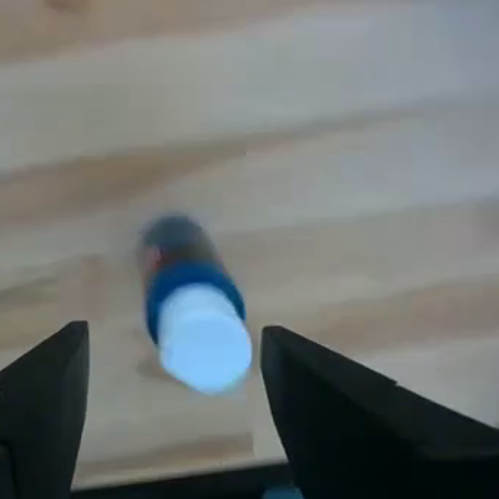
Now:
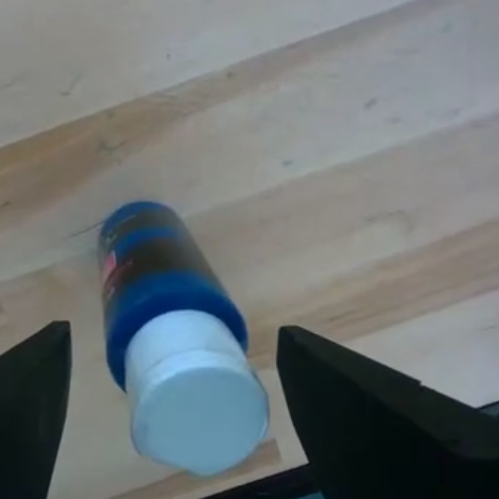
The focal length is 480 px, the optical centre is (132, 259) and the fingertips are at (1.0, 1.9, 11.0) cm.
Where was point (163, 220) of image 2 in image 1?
[193, 231]
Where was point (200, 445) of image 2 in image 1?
[201, 369]
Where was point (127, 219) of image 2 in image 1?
[166, 227]
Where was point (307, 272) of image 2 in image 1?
[297, 297]
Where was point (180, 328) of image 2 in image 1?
[199, 296]
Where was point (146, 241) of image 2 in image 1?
[180, 243]
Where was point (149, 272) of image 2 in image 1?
[180, 261]
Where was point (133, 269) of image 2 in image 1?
[167, 259]
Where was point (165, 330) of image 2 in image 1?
[188, 296]
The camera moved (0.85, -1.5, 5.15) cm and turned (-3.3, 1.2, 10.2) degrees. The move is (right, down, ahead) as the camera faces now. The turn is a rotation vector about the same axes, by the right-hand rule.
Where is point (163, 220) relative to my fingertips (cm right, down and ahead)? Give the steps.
Same point in image 1: (193, 231)
Lens distortion: small
With the camera's turn undone = (193, 231) rotated by (3.3, -1.2, -10.2) degrees = (175, 194)
Shift in y = 194 - 220 = -26 px
Pixels from centre = 194 - 259 = -65 px
Depth = (focal length × move down - pixels from centre × move ahead) / shift = (480 × (-1.5) - (-65) × 5.15) / (-26) = (-720 - (-334.75)) / (-26) = -385.25 / (-26) = 14.8 cm
Right of the camera = (x - centre x) × depth / focal length = (163 - 132) × 14.8 / 480 = 1.0 cm
Down from the camera = (y - centre y) × depth / focal length = (220 - 259) × 14.8 / 480 = -1.2 cm
From the fingertips = (right, down, depth) - fingertips = (1.0, -1.2, 14.8) - (1.0, 1.9, 11.0) = (0.0, -3.1, 3.8) cm
If I closed now, would that point be between the fingertips? no
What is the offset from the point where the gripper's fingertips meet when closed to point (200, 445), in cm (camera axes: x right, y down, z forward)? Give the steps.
Same point in image 1: (201, 369)
Lens distortion: small
With the camera's turn undone = (201, 369) rotated by (3.3, -1.2, -10.2) degrees = (206, 327)
Shift in y = 327 - 445 = -118 px
Pixels from centre = 327 - 259 = 68 px
Depth = (focal length × move down - pixels from centre × move ahead) / shift = (480 × (-1.5) - 68 × 5.15) / (-118) = (-720 - 350.2) / (-118) = -1070.2 / (-118) = 9.1 cm
Right of the camera = (x - centre x) × depth / focal length = (200 - 132) × 9.1 / 480 = 1.3 cm
Down from the camera = (y - centre y) × depth / focal length = (445 - 259) × 9.1 / 480 = 3.5 cm
From the fingertips = (right, down, depth) - fingertips = (1.3, 3.5, 9.1) - (1.0, 1.9, 11.0) = (0.3, 1.6, -1.9) cm
If I closed now, would that point be between the fingertips? yes
